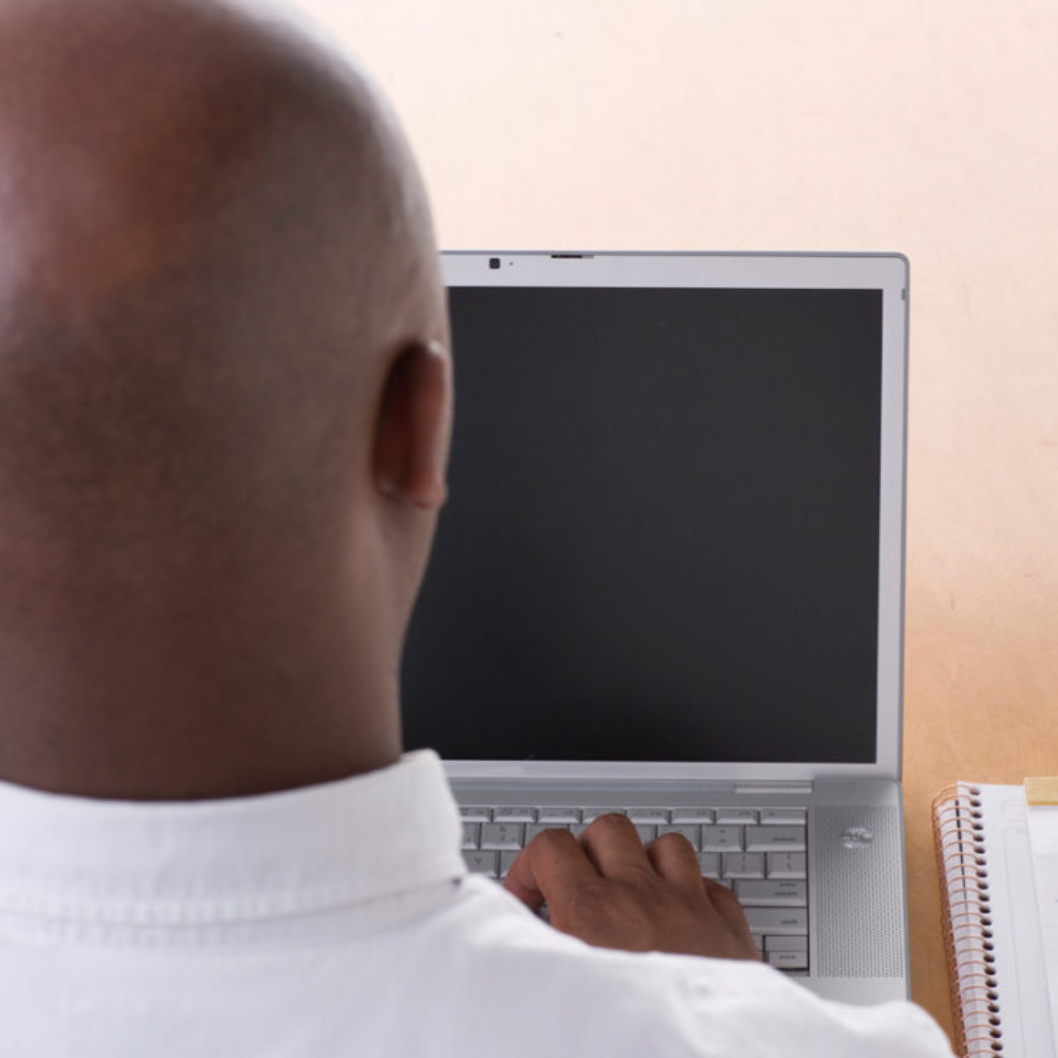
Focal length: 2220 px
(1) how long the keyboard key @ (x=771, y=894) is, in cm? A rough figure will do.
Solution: The actual length of the keyboard key @ (x=771, y=894) is close to 3 cm.
